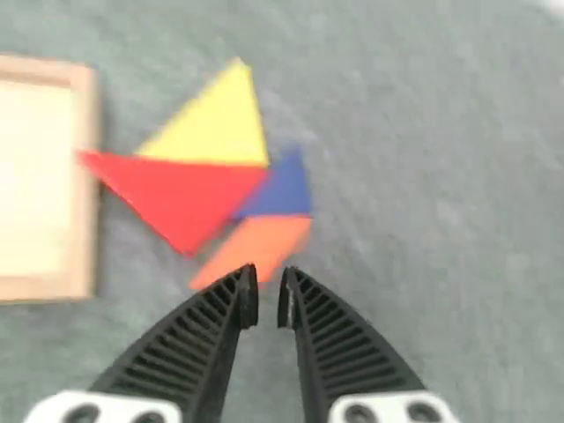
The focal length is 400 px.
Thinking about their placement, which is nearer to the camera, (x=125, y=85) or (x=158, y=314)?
(x=158, y=314)

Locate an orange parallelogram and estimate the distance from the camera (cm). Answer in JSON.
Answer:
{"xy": [256, 251], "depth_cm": 20.2}

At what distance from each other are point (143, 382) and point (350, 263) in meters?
0.159

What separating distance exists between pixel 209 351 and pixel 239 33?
8.77 inches

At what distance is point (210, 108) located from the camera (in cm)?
22.5

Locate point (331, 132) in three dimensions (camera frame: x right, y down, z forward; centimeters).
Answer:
(2.5, -5.0, 25.2)

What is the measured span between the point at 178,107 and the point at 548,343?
26.7 centimetres

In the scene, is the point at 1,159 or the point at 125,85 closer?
the point at 1,159

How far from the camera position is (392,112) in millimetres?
274

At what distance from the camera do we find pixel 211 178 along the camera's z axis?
0.207 metres

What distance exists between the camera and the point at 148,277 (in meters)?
0.189

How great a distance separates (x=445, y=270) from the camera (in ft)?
0.800

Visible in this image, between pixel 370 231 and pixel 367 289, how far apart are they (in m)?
0.035

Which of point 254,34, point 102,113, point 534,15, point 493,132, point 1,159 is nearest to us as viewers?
point 1,159

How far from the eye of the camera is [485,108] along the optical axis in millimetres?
305

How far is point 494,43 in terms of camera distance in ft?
1.105

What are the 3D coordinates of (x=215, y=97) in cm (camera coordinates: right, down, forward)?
(-4.4, -6.6, 22.8)

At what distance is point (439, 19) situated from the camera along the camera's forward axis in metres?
0.324
